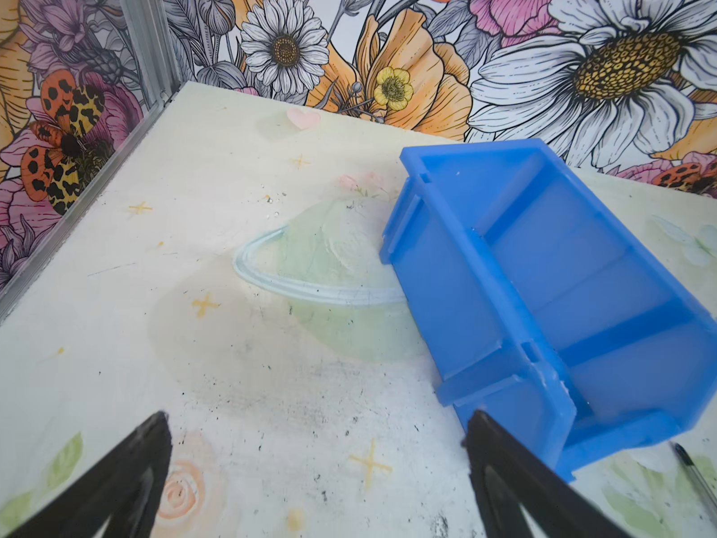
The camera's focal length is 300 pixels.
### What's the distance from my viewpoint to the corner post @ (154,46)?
About 40.3 cm.

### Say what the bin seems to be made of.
Hard plastic.

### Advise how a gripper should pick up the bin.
Pinch one of its upper rim walls.

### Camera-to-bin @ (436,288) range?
Roughly 27.2 cm from the viewpoint.

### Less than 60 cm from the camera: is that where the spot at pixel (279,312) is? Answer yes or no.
Yes.

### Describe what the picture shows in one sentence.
A blue open bin sits on a worn white surface painted with faded planet, star and flower designs, with a pen-like object at the right edge, dark gripper fingers in the foreground and colorful floral panels behind.

